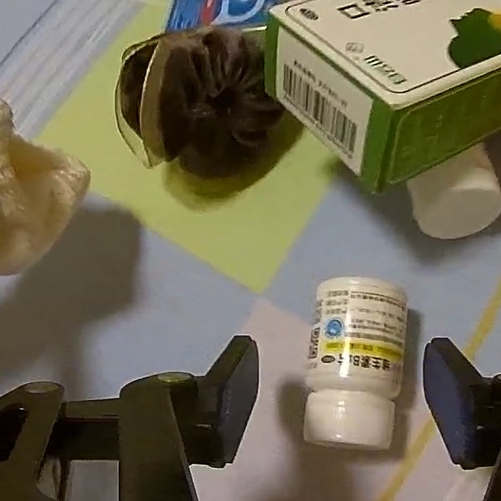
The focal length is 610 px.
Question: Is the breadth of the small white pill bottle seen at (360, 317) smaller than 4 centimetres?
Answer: yep

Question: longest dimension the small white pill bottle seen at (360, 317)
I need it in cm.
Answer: about 4.7 centimetres

